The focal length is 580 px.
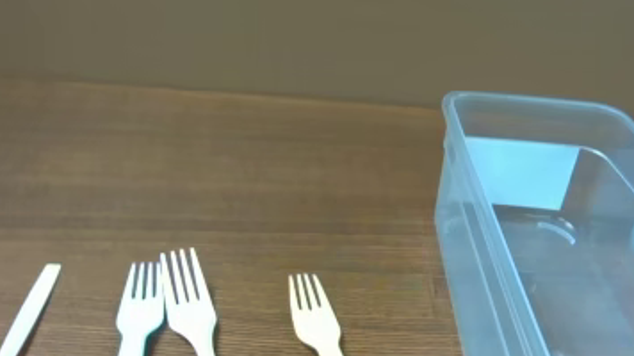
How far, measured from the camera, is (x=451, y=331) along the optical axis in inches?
13.59

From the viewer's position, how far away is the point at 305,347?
1.075ft

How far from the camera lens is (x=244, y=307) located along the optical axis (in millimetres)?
353

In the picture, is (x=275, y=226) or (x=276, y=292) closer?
(x=276, y=292)

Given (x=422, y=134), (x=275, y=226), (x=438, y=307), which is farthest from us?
(x=422, y=134)

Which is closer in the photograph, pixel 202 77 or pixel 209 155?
pixel 209 155

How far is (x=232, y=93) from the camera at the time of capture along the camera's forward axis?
0.62 meters

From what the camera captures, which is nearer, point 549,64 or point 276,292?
point 276,292

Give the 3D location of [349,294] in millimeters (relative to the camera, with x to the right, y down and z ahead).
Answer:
(21, 74, 368)

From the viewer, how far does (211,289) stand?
1.197 feet

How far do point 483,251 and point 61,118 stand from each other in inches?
16.80

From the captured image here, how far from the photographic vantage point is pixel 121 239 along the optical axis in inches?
15.79

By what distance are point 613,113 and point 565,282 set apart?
0.12m

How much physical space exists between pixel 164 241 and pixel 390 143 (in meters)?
0.24

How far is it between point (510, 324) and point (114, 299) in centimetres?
23.4

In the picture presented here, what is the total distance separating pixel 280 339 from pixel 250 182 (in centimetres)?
17.1

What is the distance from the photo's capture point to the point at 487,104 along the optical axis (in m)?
0.40

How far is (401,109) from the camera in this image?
61.9 centimetres

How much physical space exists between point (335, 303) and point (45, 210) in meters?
0.22

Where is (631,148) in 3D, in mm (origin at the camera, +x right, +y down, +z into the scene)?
(217, -20, 390)

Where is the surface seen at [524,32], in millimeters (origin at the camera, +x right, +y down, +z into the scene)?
(212, -148, 585)

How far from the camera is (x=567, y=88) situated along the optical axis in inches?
24.19

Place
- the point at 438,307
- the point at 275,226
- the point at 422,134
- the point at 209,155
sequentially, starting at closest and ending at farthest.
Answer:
the point at 438,307, the point at 275,226, the point at 209,155, the point at 422,134
